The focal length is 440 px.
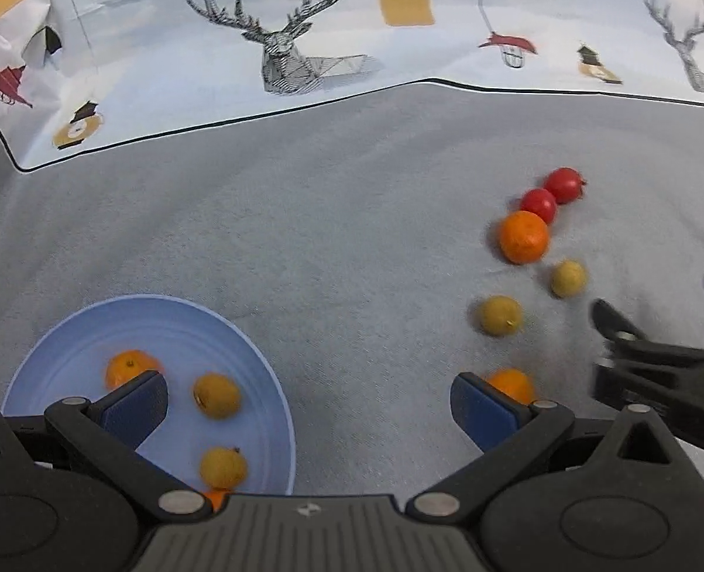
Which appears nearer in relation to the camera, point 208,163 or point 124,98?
point 208,163

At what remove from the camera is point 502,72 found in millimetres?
394

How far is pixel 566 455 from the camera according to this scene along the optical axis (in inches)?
3.37

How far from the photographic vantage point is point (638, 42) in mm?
443

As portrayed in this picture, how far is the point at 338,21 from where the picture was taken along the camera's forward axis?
1.387ft

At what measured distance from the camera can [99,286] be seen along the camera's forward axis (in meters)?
0.278

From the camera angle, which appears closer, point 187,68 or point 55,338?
point 55,338

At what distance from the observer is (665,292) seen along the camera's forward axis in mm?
286

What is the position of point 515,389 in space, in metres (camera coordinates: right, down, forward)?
(0.094, 0.059, 0.232)

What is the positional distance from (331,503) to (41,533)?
4.5cm

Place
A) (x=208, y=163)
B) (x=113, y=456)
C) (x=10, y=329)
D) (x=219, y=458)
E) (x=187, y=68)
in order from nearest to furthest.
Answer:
(x=113, y=456)
(x=219, y=458)
(x=10, y=329)
(x=208, y=163)
(x=187, y=68)

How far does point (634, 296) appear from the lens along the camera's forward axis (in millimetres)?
284

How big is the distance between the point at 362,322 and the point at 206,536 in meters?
0.228

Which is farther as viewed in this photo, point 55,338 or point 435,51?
point 435,51

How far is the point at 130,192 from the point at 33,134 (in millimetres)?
183

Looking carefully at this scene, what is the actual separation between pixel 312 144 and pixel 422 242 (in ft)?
0.409

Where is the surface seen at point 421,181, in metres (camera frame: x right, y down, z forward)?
(0.055, -0.081, 0.331)

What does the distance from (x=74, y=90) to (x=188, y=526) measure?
0.533 meters

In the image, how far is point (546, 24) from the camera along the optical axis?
17.09 inches

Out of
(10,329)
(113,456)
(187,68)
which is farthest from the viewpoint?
(187,68)

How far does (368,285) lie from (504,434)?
0.628ft

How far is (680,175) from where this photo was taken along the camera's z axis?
34.9 centimetres

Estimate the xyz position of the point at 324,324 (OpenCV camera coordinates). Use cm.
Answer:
(-1.7, 2.4, 27.6)
